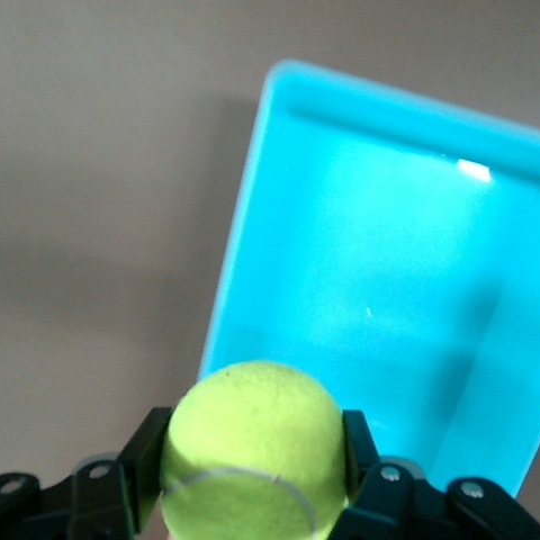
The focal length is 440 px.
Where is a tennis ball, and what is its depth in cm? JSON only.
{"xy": [254, 460], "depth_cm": 12.2}
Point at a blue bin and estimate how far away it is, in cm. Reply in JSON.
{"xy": [426, 252], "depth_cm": 38.0}
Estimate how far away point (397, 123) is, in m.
0.295
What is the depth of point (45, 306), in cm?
38.7
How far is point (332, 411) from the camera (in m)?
0.143
